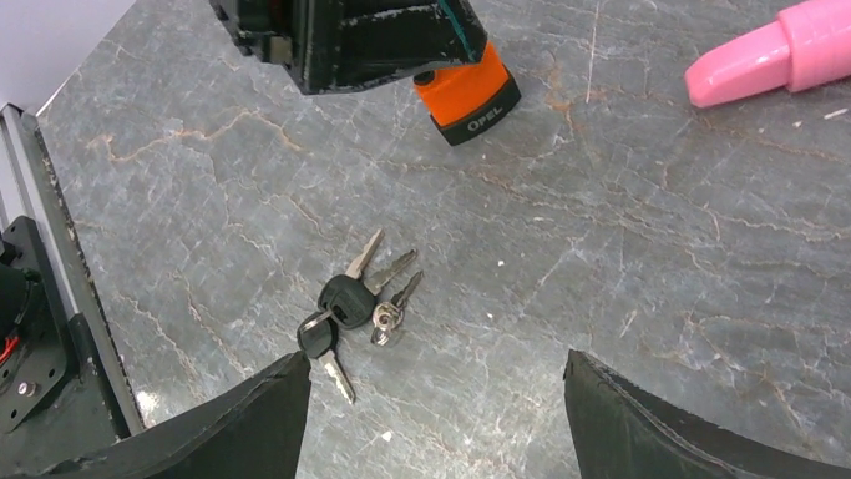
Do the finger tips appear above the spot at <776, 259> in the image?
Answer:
No.
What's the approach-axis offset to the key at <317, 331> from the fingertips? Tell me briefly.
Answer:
Close to 3.4 inches.
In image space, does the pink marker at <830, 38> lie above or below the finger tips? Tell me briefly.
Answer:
The pink marker at <830, 38> appears above the finger tips in the picture.
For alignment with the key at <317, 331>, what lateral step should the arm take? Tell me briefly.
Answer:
Close to 2.5 inches left.
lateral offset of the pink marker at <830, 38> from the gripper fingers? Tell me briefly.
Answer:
Roughly 5.7 inches right.
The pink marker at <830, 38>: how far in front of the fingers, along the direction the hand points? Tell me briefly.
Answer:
4.6 inches more.
